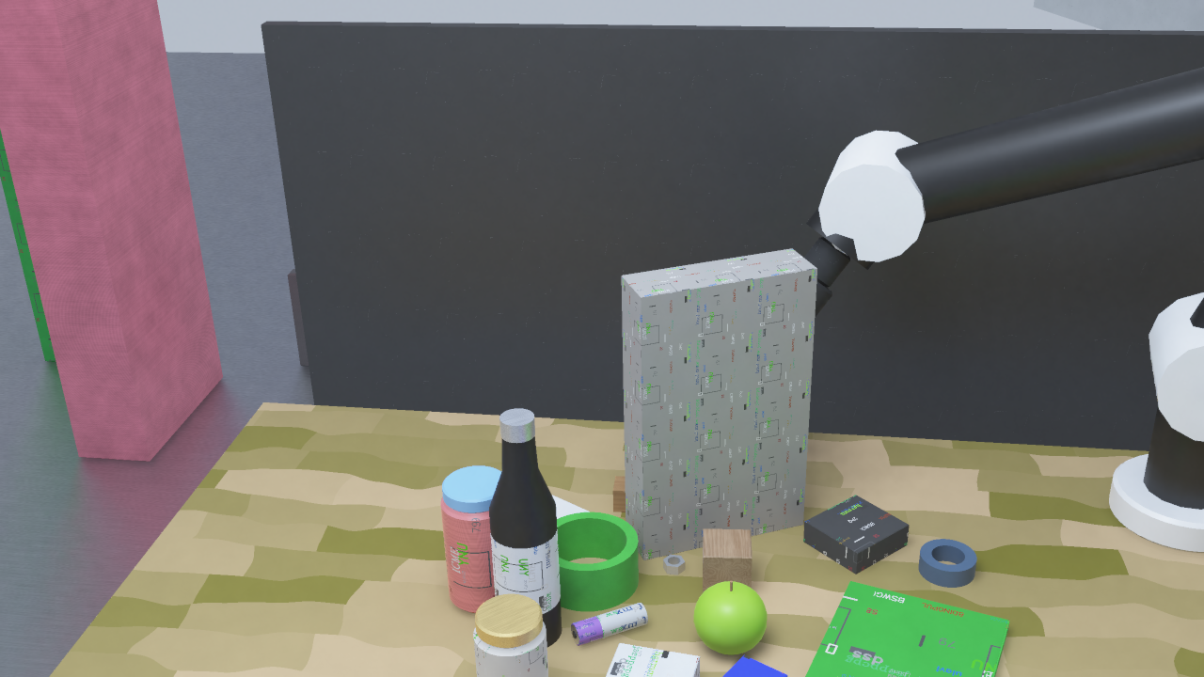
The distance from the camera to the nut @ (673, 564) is 4 feet.
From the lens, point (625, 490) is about 4 feet away.
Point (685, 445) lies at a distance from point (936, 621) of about 1 foot.
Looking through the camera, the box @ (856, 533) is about 4 feet away.
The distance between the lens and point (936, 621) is 4 feet.
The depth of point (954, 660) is 4 feet.
